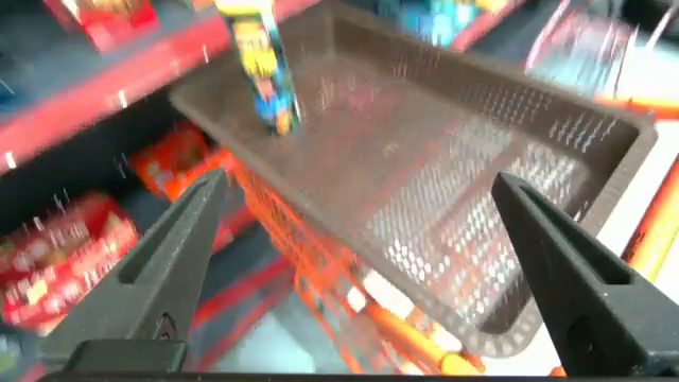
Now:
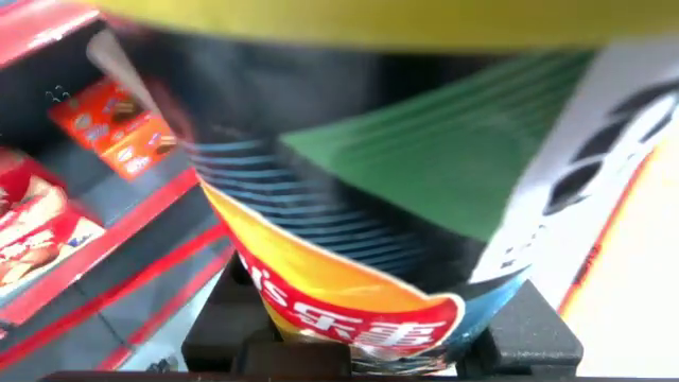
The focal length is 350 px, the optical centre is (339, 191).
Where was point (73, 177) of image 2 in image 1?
[141, 215]
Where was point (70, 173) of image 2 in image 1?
[138, 212]
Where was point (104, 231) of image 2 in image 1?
hidden
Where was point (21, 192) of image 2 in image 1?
[99, 228]
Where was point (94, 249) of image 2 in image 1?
hidden
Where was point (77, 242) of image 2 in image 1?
hidden
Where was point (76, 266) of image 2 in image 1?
hidden
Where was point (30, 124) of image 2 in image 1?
[111, 172]
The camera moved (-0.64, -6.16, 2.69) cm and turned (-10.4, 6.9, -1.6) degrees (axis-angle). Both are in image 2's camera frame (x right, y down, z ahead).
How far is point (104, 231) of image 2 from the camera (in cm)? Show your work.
Match in image 1: hidden, so can't triangulate
Depth: about 60.6 cm
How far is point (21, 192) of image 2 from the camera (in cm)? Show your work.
Match in image 1: (99, 228)
Lens distortion: small
Corrected for the turn = (99, 228) rotated by (10.4, -6.9, 1.6) degrees = (31, 157)
Shift in y = 157 - 192 = -35 px
Pixels from centre = 157 - 191 = -34 px
Depth = (focal length * move down - pixels from centre * move ahead) / shift = (350 * (-6.16) - (-34) * 2.69) / (-35) = (-2156 - (-91.46)) / (-35) = -2064.54 / (-35) = 59.0 cm
